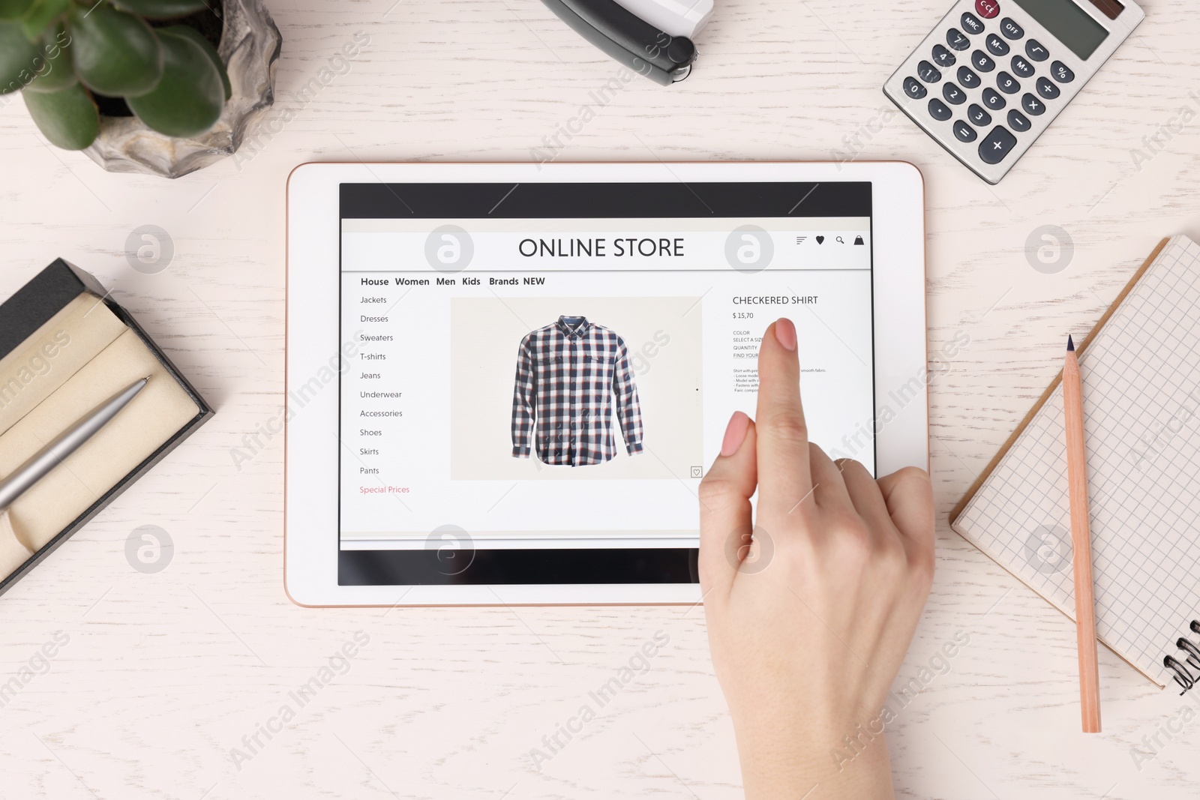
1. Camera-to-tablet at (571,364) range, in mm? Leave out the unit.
323
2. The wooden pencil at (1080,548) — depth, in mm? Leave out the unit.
314
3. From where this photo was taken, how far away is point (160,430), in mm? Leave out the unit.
319
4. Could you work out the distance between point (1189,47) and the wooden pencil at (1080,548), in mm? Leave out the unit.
204
